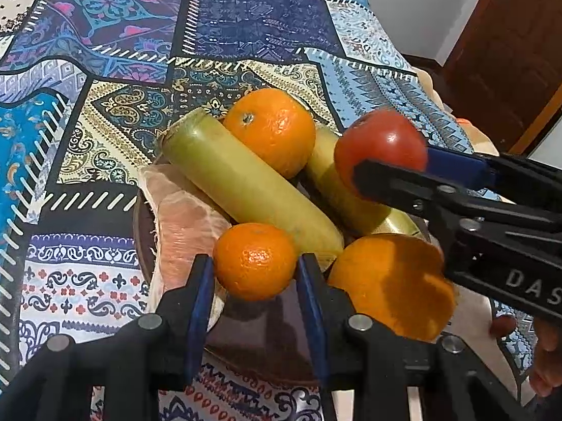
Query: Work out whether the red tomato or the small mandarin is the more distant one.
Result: red tomato
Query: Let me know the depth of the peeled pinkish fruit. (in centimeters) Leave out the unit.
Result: 14.8
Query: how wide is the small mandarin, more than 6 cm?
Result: No.
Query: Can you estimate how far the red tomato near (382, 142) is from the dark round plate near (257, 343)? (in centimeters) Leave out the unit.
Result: 11.4
